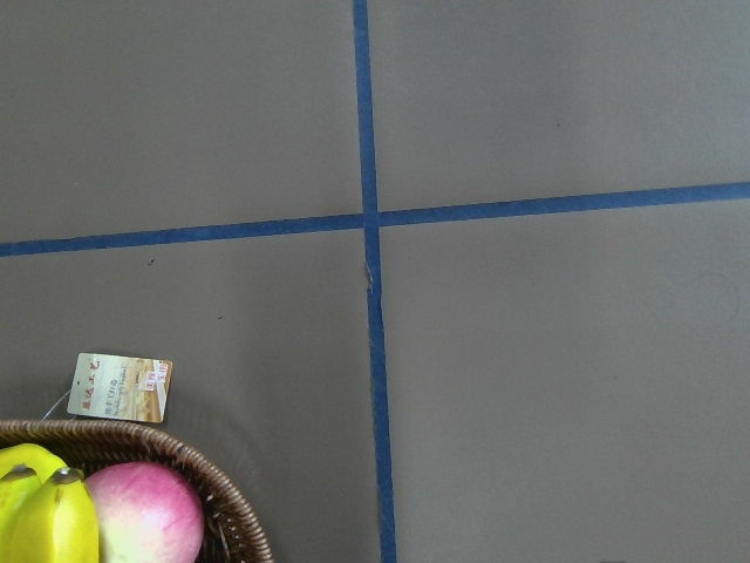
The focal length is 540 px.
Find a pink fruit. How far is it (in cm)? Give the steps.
Position in the image: (147, 509)
Edge pixels: (96, 512), (203, 512)
Apparent size = 203 − 96 = 107 px
True size ≈ 6.1 cm
Depth = focal length × true size / apparent size = 540 × 6.1 / 107 = 30.8 cm
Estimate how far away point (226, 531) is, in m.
0.35
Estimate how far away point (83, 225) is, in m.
0.40
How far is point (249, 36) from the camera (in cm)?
38.5
